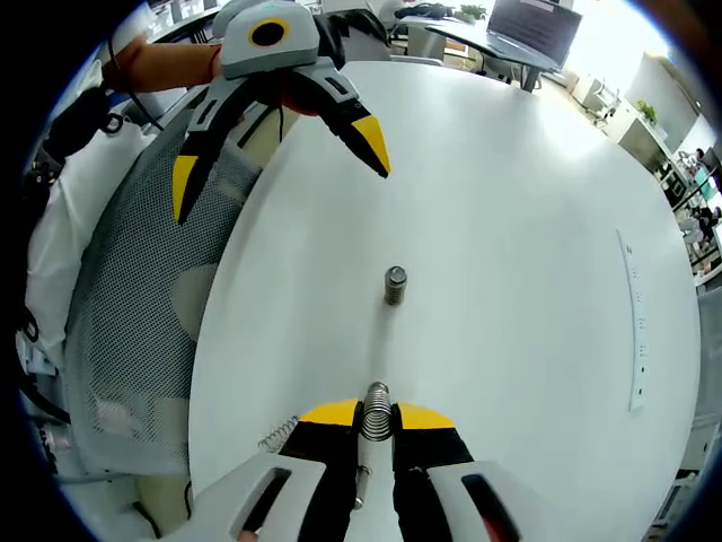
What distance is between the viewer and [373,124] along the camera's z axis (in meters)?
0.147

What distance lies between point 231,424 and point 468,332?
0.247 m

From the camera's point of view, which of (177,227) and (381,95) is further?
(381,95)

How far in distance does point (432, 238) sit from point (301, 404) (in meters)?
0.201

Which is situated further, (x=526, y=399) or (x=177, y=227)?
(x=177, y=227)

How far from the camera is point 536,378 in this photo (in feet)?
0.600

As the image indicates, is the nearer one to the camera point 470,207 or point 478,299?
point 478,299

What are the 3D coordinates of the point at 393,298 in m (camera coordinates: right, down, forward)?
(0.017, 0.009, 0.196)

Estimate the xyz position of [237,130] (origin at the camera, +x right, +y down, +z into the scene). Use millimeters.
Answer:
(-976, -1142, 1249)

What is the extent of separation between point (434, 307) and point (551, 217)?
0.685 ft

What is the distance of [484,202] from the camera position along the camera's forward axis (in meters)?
0.245

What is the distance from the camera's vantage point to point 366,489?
0.158 m

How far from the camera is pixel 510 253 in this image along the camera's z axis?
22.4 centimetres

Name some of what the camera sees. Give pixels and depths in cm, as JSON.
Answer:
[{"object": "coil", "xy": [376, 410], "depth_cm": 9.9}]

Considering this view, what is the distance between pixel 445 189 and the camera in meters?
0.252

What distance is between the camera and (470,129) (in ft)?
0.956

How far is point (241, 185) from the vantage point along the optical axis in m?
0.268

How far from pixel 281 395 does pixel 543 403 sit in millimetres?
254
